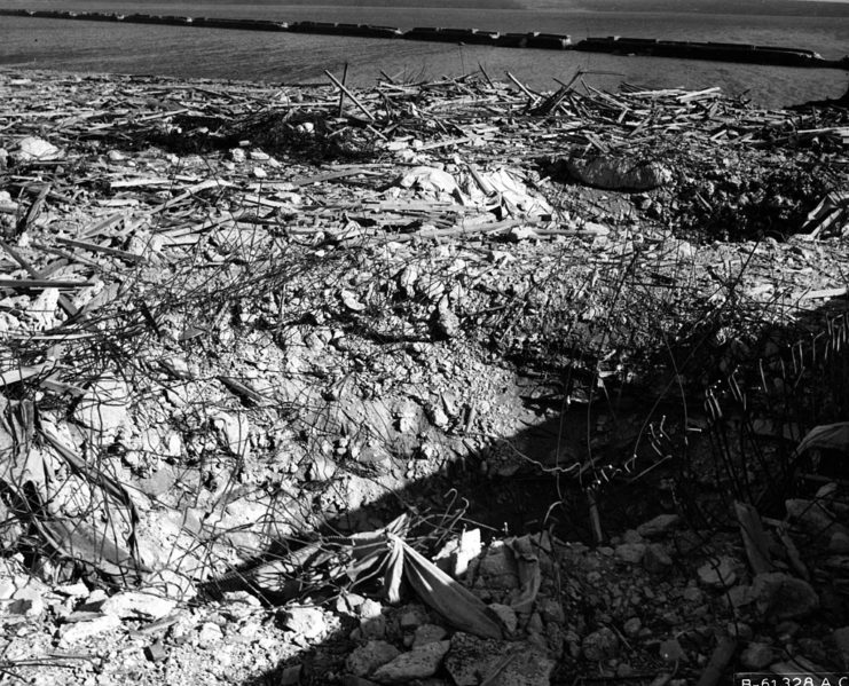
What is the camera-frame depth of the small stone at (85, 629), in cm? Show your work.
Edge pixels: (57, 639), (120, 620)
True size across the view ≈ 24.2 cm
Apparent size = √((120 - 57)² + (639 - 620)²) = 66 px
Focal length ≈ 780 px
Depth = focal length · true size / apparent size = 780 · 24.2 / 66 = 286.0 cm
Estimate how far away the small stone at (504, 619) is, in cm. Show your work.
Edge pixels: (493, 602), (515, 634)
True size across the view ≈ 14.9 cm
Apparent size = √((515 - 493)² + (634 - 602)²) = 39 px
Depth = focal length · true size / apparent size = 780 · 14.9 / 39 = 298.0 cm
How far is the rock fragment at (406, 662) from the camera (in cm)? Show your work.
Edge pixels: (372, 679), (449, 645)
True size across the view ≈ 30.3 cm
Apparent size = √((449 - 372)² + (679 - 645)²) = 84 px
Depth = focal length · true size / apparent size = 780 · 30.3 / 84 = 281.4 cm
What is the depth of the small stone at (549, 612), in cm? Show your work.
Edge pixels: (536, 609), (563, 609)
True size across the view ≈ 10.6 cm
Apparent size = 563 - 536 = 27 px
Depth = focal length · true size / apparent size = 780 · 10.6 / 27 = 306.2 cm
